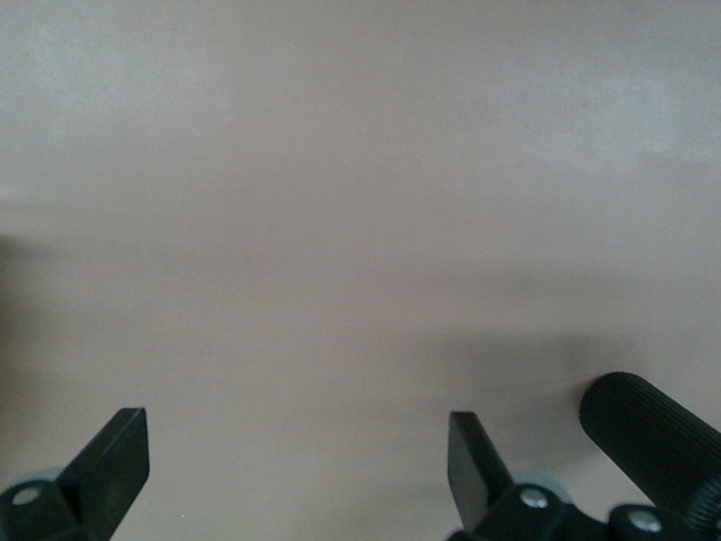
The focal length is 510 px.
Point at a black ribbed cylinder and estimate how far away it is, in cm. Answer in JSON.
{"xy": [695, 472], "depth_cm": 44.4}
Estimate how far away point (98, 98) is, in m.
0.527
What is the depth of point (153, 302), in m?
0.565
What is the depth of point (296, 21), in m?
0.524
